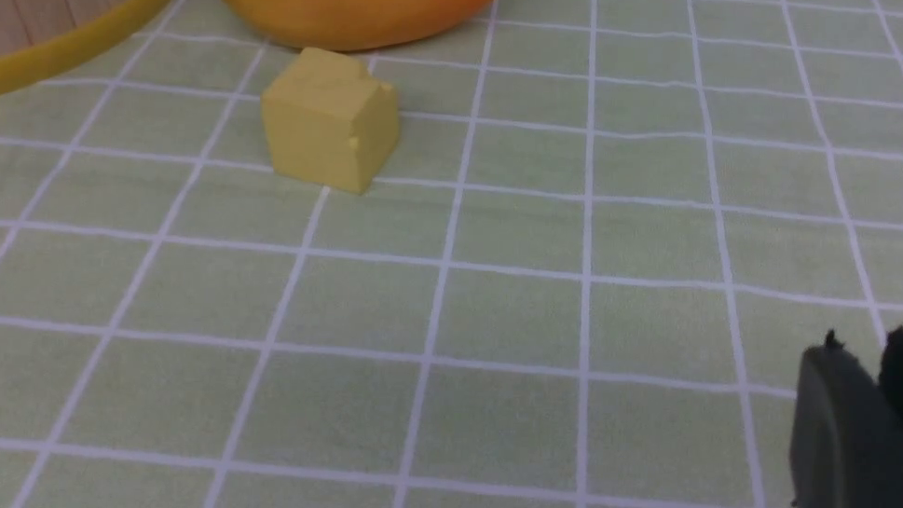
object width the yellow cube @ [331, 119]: 5 cm
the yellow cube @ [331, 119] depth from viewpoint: 29 cm
